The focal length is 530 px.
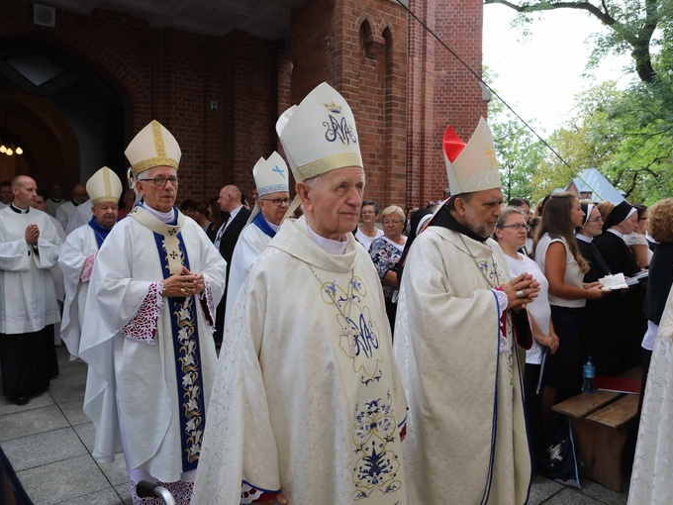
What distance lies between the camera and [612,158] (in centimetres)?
2719

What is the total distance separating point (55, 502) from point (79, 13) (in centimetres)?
845

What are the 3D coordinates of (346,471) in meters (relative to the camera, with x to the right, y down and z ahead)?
(0.04, 0.80, 1.94)

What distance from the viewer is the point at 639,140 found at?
72.3 ft

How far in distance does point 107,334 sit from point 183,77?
789 centimetres

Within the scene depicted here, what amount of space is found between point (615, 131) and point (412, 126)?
14.3 meters

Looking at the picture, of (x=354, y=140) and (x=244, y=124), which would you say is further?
(x=244, y=124)

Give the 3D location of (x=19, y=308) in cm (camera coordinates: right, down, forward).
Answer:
(-340, 60, 569)

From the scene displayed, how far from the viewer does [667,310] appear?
2507 millimetres

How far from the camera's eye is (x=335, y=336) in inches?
80.0

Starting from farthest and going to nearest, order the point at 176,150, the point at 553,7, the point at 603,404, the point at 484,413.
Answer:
the point at 553,7, the point at 603,404, the point at 176,150, the point at 484,413

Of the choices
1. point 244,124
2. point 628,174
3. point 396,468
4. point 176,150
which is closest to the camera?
point 396,468

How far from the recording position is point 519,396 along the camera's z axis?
3.03 m

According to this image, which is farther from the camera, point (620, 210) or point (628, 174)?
point (628, 174)

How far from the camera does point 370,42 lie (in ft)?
26.0

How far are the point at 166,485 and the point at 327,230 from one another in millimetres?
2250

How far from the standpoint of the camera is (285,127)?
2226 millimetres

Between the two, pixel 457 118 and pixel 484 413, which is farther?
pixel 457 118

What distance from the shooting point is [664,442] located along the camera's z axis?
248 cm

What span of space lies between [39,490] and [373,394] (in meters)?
2.98

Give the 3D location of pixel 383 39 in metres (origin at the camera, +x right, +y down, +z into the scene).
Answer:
(0.71, -3.24, 8.12)

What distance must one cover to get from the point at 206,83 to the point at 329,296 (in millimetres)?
9265

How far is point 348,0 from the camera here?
7.74m
